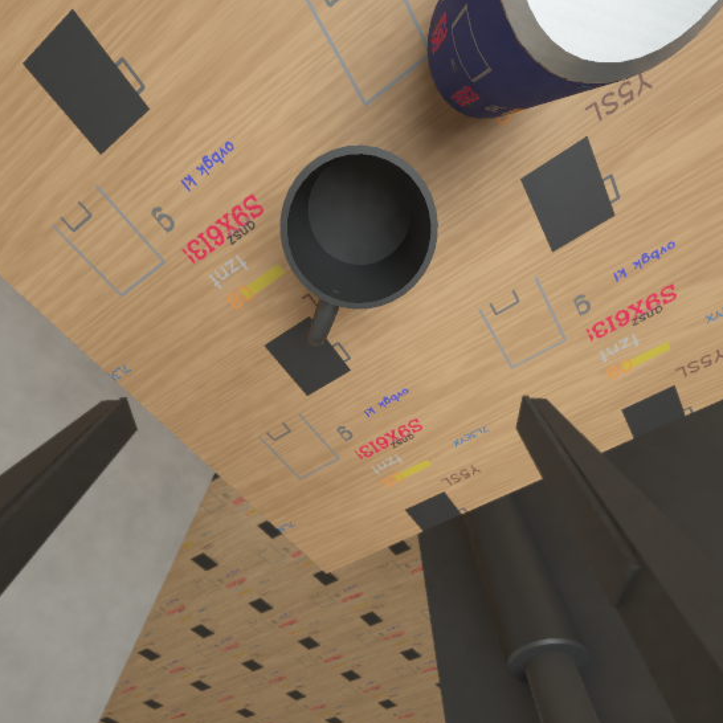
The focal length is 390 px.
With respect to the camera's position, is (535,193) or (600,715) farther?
(600,715)

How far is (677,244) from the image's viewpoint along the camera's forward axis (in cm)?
24.5

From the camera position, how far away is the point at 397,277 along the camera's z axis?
0.197 metres

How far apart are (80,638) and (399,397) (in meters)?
0.484

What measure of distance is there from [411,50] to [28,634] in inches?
24.63

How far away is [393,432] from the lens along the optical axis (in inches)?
12.31

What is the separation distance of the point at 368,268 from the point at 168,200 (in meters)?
0.125

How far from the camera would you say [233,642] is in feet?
5.624

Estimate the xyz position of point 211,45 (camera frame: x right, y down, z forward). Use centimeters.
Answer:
(-7.7, -16.1, 20.0)

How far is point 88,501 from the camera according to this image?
54.1 centimetres

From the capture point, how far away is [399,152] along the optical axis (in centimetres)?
22.2

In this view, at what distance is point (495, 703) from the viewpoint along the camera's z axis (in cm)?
45.1

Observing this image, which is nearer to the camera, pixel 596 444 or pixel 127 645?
pixel 596 444

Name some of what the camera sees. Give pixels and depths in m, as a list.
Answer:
- mug [356,231]: 0.238 m
- can [555,40]: 0.102 m

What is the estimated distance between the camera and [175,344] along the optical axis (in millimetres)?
278

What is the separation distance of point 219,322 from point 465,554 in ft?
1.766

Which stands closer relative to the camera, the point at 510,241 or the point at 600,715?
the point at 510,241

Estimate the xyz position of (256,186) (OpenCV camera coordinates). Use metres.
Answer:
(-0.062, -0.103, 0.230)
